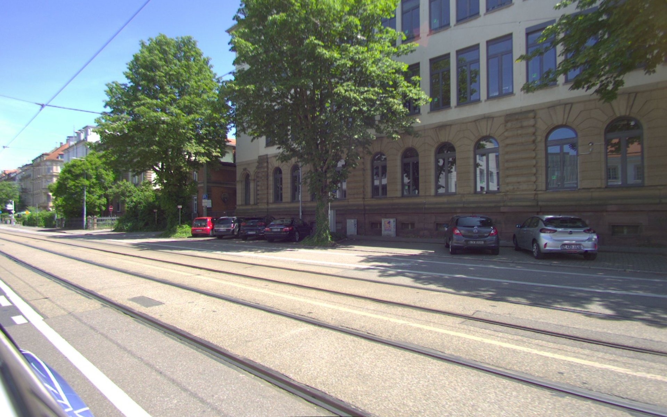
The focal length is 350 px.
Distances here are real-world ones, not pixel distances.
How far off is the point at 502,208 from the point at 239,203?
23.8 metres

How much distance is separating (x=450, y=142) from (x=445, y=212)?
376 cm

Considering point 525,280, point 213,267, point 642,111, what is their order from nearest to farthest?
point 525,280 → point 213,267 → point 642,111

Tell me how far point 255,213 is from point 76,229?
31.4 metres

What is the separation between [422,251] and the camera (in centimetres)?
1562

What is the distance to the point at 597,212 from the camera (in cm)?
1485

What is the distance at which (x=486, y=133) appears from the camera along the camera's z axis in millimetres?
18078

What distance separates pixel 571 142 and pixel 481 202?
4.72 meters

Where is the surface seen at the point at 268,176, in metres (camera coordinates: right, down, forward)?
(-5.16, -2.57, 29.65)

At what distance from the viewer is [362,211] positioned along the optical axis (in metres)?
22.9

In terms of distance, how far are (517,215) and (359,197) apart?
377 inches

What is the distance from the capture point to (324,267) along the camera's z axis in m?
10.9

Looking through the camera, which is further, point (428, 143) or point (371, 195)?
point (371, 195)

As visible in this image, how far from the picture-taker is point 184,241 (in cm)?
2576

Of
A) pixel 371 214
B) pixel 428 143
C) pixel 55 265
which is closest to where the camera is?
pixel 55 265

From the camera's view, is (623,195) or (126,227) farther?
(126,227)

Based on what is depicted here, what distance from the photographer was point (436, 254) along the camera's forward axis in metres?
14.6

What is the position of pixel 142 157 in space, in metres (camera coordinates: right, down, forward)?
(-12.94, -3.37, 24.18)

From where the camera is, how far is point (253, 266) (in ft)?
37.5

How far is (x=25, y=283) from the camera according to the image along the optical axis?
8547 millimetres

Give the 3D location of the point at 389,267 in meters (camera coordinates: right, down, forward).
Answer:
(1.96, 1.84, 11.04)

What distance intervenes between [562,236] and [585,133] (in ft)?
23.8

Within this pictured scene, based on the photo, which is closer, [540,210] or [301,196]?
[540,210]
